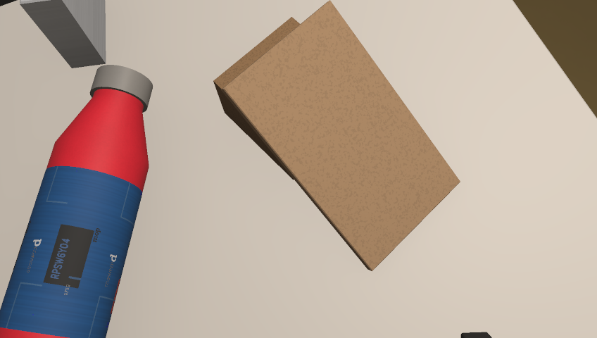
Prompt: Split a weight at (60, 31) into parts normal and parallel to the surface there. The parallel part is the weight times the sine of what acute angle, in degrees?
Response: 90

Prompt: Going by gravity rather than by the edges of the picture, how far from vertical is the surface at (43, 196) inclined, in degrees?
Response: 55

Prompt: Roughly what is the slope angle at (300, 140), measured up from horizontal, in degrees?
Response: 31

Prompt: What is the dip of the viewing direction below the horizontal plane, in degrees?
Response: 69

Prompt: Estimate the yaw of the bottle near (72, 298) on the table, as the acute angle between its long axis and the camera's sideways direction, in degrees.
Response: 82

